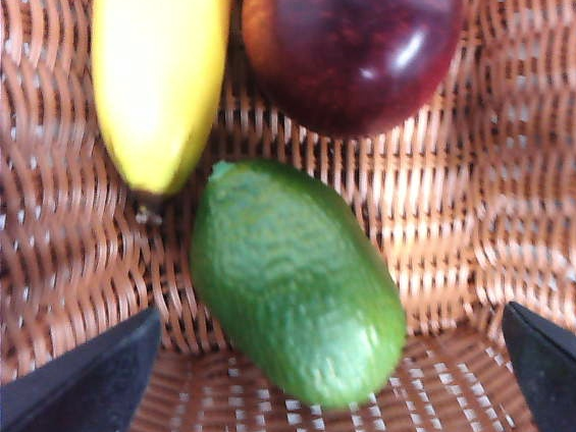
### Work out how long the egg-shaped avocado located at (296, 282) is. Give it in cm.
I make the egg-shaped avocado located at (296, 282) about 8.7 cm.

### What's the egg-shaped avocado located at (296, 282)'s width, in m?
Close to 0.053 m.

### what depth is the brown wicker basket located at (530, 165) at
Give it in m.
Its depth is about 0.167 m.

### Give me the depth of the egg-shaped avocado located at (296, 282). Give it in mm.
129 mm, roughly.

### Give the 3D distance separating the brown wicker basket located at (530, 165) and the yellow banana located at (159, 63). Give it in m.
The distance is about 0.128 m.

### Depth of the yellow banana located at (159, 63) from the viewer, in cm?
13.4 cm or so.

